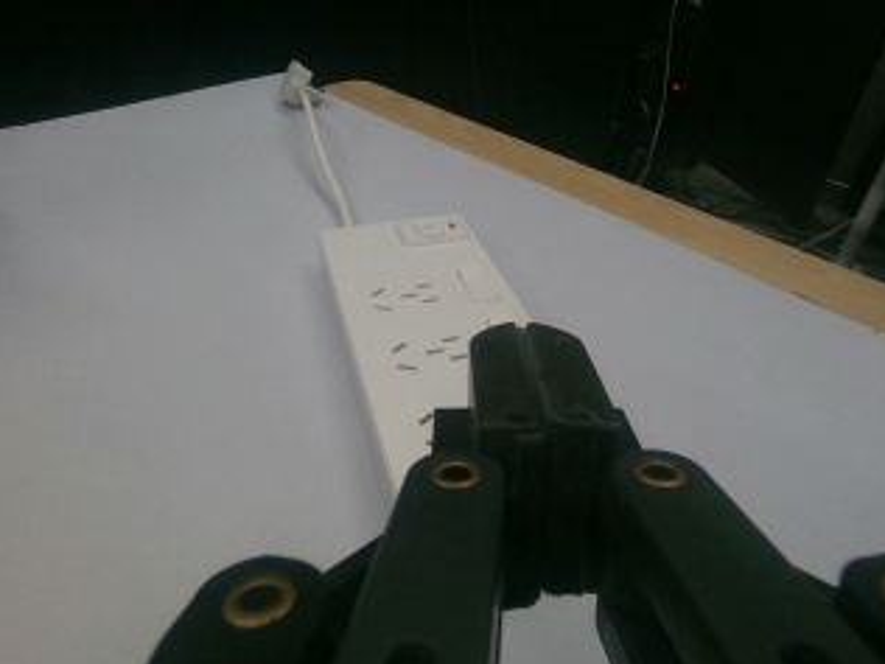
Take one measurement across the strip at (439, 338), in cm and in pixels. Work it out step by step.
True size: about 8.5 cm
Edge pixels: (353, 364), (525, 313)
Size in the image = sqrt((525 - 353)^2 + (364 - 313)^2) = 179 px
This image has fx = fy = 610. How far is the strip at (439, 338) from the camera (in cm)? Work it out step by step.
Distance = focal length * true size / size in the image = 610 * 8.5 / 179 = 29.0 cm
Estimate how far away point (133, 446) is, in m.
0.25
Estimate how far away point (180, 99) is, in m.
0.58
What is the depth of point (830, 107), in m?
1.64
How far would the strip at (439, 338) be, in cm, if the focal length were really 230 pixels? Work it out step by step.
Distance = focal length * true size / size in the image = 230 * 8.5 / 179 = 10.9 cm
